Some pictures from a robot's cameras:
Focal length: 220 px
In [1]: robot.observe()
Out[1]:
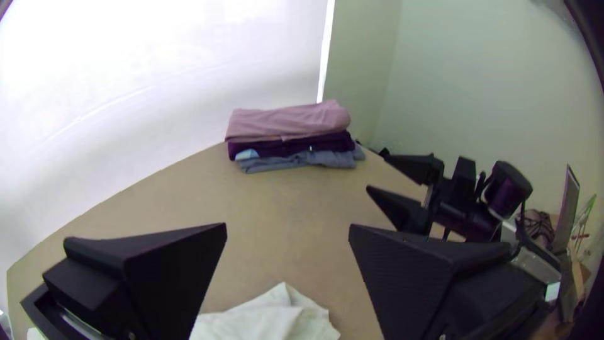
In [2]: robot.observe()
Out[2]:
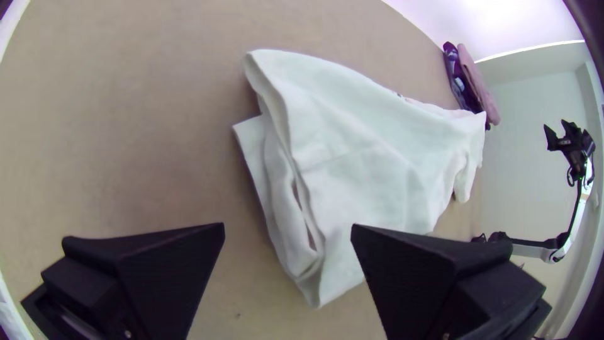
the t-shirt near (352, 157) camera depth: 147 millimeters
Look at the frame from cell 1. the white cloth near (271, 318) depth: 258 millimeters
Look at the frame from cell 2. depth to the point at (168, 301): 57 millimeters
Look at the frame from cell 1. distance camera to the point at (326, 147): 535 millimeters
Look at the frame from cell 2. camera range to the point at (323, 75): 132 millimeters
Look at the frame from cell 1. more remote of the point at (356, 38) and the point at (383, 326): the point at (356, 38)
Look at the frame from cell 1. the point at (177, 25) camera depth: 385 millimeters
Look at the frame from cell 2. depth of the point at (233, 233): 142 millimeters
